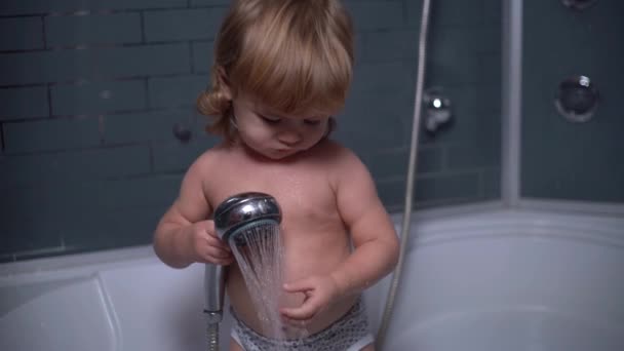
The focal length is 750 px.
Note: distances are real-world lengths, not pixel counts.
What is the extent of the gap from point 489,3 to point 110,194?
86cm

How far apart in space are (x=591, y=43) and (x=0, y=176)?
1140 millimetres

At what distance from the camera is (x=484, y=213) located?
62.1 inches

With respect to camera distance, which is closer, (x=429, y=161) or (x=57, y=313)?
(x=57, y=313)

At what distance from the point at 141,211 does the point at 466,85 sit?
73cm

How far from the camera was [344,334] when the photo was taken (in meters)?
1.06

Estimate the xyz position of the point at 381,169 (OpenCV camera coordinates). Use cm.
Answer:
(14, -1, 156)

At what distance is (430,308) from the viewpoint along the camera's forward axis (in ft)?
4.75

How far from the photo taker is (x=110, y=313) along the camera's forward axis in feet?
4.01

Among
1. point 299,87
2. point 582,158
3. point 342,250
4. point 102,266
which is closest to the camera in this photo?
point 299,87

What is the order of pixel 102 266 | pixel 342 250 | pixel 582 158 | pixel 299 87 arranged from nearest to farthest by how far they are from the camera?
pixel 299 87
pixel 342 250
pixel 102 266
pixel 582 158

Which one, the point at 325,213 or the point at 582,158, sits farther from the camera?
the point at 582,158

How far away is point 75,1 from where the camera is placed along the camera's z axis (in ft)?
4.19

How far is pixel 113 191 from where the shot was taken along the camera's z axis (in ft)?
4.49

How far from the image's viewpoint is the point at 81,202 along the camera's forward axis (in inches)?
53.2

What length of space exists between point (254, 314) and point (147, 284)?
0.31 metres

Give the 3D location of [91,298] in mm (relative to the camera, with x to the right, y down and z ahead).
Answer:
(-363, 202, 1229)

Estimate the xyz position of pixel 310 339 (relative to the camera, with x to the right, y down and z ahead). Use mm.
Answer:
(-2, 226, 1031)

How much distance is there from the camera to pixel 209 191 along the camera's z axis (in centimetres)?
106

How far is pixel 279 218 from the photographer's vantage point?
34.1 inches

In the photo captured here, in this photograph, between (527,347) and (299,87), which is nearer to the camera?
(299,87)

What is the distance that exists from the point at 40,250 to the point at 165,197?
9.4 inches

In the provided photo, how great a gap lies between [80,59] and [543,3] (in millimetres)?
915
